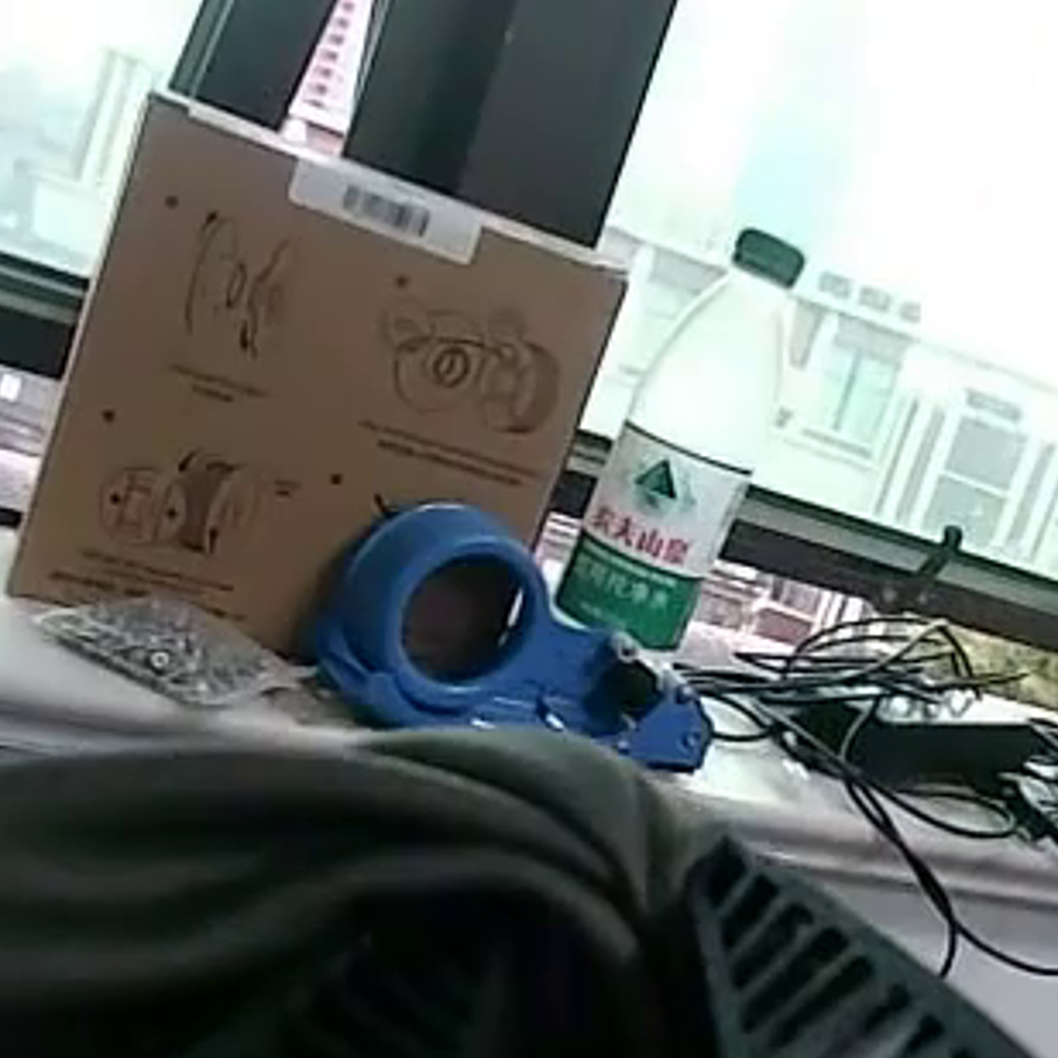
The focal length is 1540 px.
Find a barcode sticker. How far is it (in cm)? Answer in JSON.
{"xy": [386, 214], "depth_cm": 59.8}
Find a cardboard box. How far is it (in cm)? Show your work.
Pixel: (307, 403)
Endpoints: (77, 338), (546, 495)
Size in the image = sqrt((546 - 77)^2 + (495 - 338)^2) = 495 px
True size: about 18.8 cm
Distance = focal length * true size / size in the image = 1540 * 18.8 / 495 = 58.5 cm
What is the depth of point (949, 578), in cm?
95.7
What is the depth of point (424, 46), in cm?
68.5
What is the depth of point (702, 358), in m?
0.715
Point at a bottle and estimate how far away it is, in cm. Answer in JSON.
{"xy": [685, 427], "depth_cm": 71.5}
